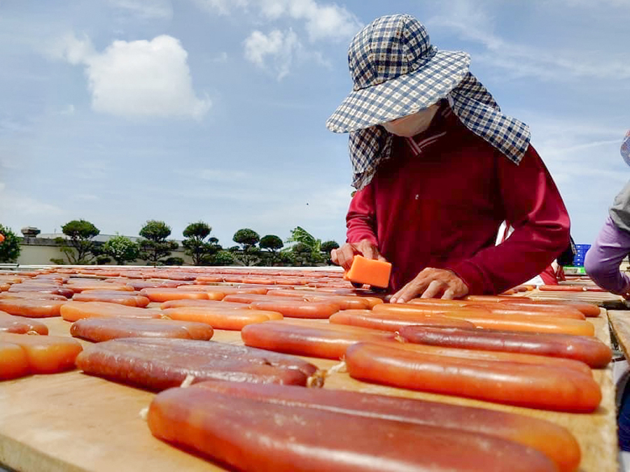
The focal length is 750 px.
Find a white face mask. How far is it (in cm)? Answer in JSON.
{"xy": [412, 122], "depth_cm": 177.3}
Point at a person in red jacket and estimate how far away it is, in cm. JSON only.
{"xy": [439, 172], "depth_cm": 185.5}
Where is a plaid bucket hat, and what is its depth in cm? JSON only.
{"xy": [411, 90], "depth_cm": 165.1}
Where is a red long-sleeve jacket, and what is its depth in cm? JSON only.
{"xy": [459, 210], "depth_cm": 186.7}
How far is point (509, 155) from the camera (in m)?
1.739
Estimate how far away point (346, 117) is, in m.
1.712
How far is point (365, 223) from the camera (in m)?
2.086
